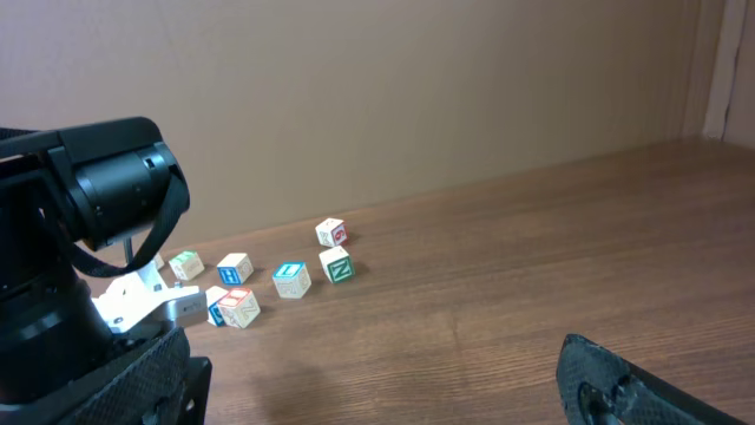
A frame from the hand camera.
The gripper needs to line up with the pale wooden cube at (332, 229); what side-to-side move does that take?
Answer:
Left by 0.060m.
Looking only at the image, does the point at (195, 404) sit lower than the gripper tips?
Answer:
Yes.
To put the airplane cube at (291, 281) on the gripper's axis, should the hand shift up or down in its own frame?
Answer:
Down.
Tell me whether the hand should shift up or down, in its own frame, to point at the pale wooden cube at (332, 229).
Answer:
Down.
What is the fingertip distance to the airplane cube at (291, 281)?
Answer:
Roughly 0.356m.
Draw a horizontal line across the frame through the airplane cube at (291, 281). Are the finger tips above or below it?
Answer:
Below.
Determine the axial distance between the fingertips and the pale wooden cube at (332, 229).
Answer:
Roughly 0.395m.
